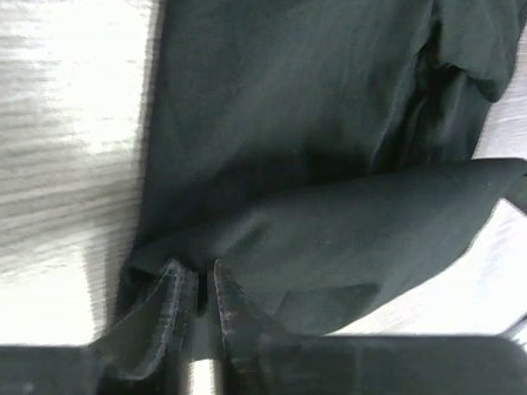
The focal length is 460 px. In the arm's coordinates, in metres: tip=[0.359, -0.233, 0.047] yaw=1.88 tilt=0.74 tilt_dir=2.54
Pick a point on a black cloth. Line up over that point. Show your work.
Black cloth: at (335, 60)
Going straight down, the gripper lands at: (157, 237)
Error right in the picture ≈ 0.085 m
Error up in the picture ≈ 0.056 m
Picture right, in the arm's axes = (cos(yaw), sin(yaw)) = (cos(1.88), sin(1.88)) = (-0.304, 0.953)
Picture up, in the arm's axes = (-sin(yaw), cos(yaw)) = (-0.953, -0.304)
Move = error right * picture right + error up * picture up = 0.085 * (-0.304, 0.953) + 0.056 * (-0.953, -0.304) = (-0.079, 0.064) m
Goal = tip + move = (0.359, -0.233) + (-0.079, 0.064) = (0.280, -0.169) m
Distance to move = sqrt((-0.079)^2 + 0.064^2) = 0.102 m
Lined up before the move (within 0.02 m)? 0.102 >= 0.02, so no
